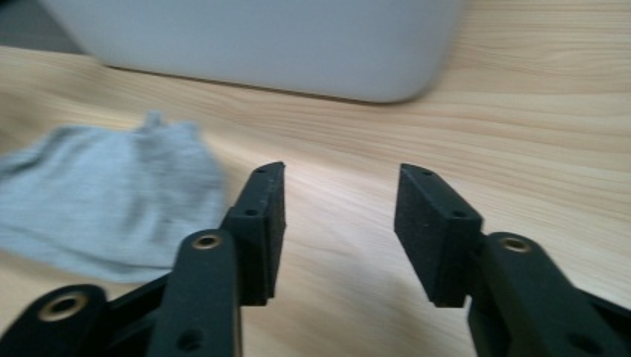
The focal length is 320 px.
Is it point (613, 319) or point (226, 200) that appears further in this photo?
point (226, 200)

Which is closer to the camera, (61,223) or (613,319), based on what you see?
(613,319)

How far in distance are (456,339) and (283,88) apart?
0.158 meters

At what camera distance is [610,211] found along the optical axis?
12.3cm

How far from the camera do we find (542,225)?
125mm

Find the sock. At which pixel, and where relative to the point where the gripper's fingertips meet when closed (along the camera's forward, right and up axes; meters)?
(104,198), offset (0.053, -0.117, -0.004)

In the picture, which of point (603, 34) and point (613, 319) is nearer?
point (613, 319)

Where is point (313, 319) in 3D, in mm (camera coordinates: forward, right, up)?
(121, -1, -53)

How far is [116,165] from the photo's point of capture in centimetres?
17.9

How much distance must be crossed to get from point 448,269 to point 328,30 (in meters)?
0.123

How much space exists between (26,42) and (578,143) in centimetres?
49.5

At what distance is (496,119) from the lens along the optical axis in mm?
161

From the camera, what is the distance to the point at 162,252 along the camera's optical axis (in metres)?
0.144

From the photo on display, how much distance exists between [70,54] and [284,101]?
25.3cm

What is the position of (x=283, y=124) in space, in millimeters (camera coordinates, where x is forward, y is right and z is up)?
(189, -18, 32)

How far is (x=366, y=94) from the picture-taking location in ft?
0.574

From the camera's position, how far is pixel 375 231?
13.7 centimetres

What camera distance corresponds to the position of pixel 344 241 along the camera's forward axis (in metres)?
0.137
